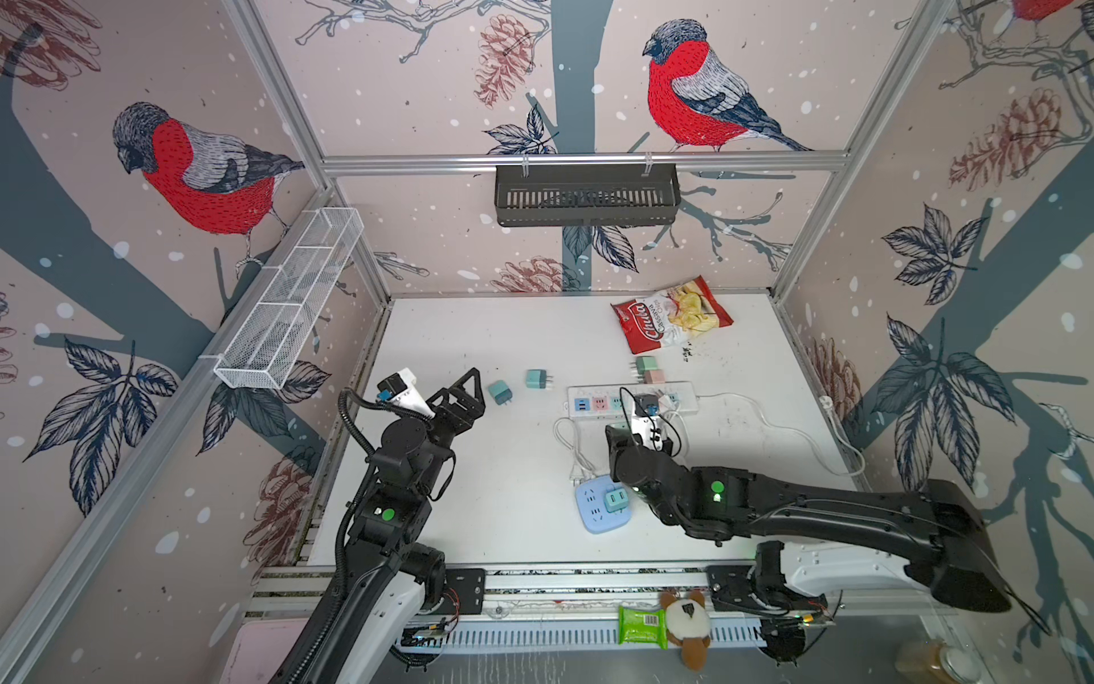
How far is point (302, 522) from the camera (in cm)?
87.8
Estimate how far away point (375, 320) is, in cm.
125.2
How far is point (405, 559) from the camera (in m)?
0.554
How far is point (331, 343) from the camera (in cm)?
102.5
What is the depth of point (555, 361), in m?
1.075
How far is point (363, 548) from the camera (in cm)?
51.4
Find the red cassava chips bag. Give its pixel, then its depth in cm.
(674, 314), 110.5 cm
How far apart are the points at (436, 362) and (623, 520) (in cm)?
59.5
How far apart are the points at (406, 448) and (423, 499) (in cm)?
8.6
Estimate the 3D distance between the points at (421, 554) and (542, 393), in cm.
44.5
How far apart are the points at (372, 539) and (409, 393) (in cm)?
20.8
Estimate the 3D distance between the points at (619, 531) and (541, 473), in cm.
19.6
